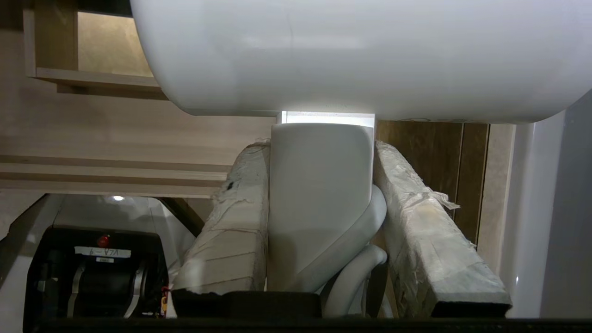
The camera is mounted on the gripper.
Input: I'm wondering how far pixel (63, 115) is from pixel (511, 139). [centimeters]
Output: That's roughly 87 centimeters.
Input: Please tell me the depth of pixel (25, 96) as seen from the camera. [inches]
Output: About 25 inches from the camera.
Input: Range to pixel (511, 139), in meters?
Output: About 0.48 meters from the camera.
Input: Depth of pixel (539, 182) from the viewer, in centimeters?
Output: Estimated at 48 centimeters.
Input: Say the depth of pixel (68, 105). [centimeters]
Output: It's about 65 centimeters away.
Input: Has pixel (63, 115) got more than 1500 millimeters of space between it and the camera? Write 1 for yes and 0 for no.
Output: 0
